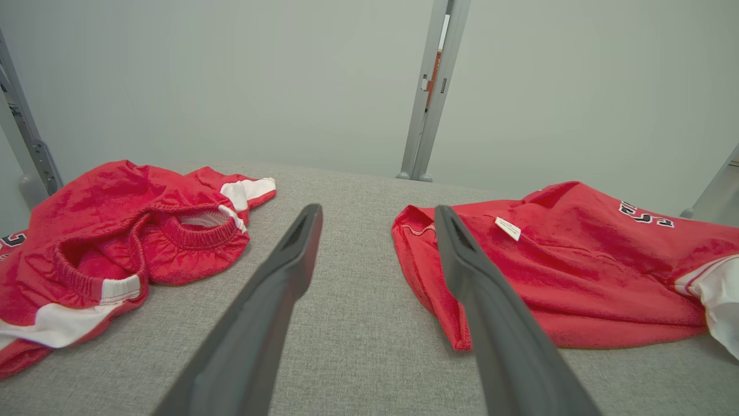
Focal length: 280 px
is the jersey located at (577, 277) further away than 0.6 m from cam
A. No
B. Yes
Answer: A.
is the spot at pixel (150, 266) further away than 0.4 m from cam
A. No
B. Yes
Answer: A.
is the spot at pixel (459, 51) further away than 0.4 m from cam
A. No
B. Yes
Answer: B.
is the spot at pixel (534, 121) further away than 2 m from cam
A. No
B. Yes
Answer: A.
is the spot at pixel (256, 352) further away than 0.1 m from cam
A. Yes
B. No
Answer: B.
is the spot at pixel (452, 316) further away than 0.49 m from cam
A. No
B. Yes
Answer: A.
